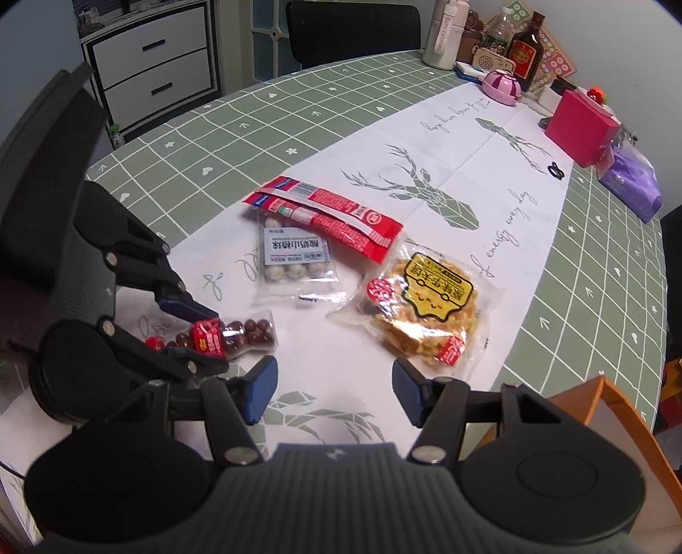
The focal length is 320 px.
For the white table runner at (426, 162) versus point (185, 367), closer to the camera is point (185, 367).
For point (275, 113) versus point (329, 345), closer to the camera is point (329, 345).
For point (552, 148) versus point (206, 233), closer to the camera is point (206, 233).
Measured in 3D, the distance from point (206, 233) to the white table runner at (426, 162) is 277 millimetres.
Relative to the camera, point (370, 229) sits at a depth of 267 millimetres.
